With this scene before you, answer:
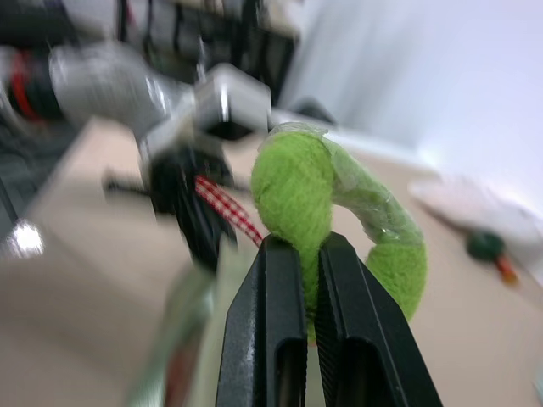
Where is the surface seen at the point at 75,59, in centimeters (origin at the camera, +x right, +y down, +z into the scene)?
(-15.6, -11.6, 26.7)

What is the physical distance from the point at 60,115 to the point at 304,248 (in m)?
0.283

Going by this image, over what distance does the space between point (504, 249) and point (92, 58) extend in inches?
24.84

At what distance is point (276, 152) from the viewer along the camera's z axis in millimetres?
84

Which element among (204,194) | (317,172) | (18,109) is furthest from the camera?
(18,109)

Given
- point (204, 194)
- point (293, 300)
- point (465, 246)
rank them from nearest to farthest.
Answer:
point (293, 300), point (204, 194), point (465, 246)

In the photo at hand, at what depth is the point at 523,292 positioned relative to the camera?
1.662 ft

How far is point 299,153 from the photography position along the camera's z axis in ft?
0.279

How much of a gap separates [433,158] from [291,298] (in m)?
0.868

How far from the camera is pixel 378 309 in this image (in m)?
0.067

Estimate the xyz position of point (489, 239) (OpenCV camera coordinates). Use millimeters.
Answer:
(364, 59, 544)

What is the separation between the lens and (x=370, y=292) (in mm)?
70

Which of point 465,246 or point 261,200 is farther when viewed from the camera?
point 465,246

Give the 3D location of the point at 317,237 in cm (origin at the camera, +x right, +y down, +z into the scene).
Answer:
(1.2, 0.9, 8.4)

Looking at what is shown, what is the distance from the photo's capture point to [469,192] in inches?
24.55

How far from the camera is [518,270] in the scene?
561mm

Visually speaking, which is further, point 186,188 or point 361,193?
point 186,188

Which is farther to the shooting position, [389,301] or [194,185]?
[194,185]

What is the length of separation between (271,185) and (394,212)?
0.151 feet

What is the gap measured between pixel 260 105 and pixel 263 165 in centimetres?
14.8

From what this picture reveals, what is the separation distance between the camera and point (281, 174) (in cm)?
8.4

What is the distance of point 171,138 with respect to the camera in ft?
0.756

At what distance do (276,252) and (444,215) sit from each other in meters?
0.638
